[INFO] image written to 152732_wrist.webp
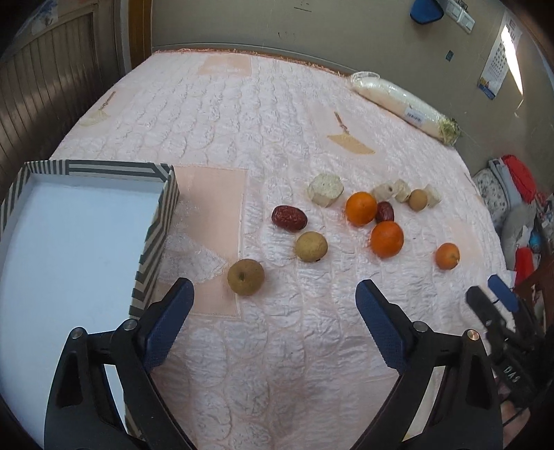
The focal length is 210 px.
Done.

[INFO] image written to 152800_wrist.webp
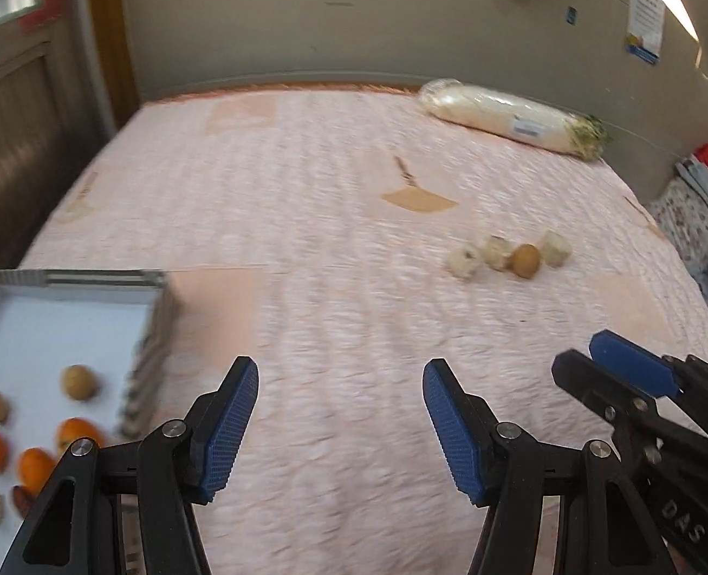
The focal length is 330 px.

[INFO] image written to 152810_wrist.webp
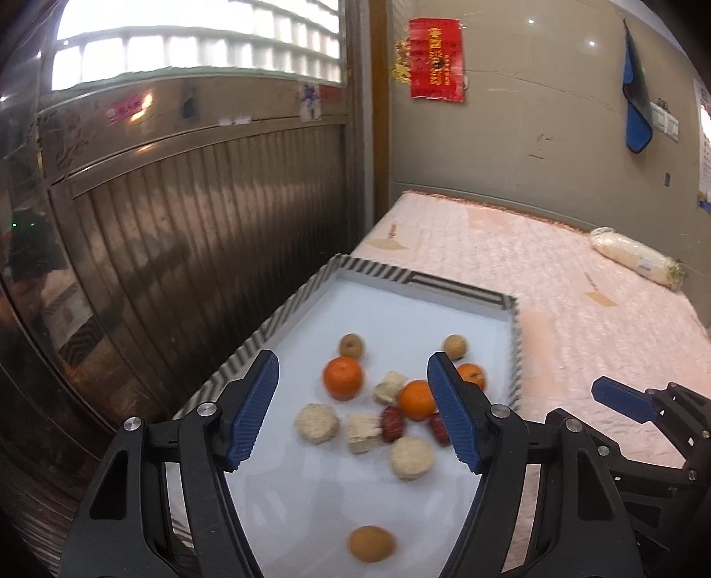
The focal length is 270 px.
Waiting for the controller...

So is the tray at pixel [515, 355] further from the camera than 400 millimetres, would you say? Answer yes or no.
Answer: No.
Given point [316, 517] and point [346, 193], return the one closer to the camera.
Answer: Point [316, 517] is closer.
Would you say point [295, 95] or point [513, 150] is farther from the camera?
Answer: Point [513, 150] is farther.
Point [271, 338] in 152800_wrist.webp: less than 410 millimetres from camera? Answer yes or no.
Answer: Yes.
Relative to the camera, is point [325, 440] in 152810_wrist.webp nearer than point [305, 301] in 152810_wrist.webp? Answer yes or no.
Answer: Yes.
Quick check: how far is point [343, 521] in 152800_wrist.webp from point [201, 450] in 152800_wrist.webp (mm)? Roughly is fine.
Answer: Looks like 112 millimetres.
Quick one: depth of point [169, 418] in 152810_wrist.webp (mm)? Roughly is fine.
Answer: 272 millimetres.
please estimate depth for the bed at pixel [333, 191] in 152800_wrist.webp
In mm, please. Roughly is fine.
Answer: It's roughly 306 millimetres from the lens.
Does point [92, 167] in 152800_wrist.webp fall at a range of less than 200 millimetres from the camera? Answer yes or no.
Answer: No.
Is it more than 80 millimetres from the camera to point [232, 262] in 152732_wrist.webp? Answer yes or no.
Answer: Yes.
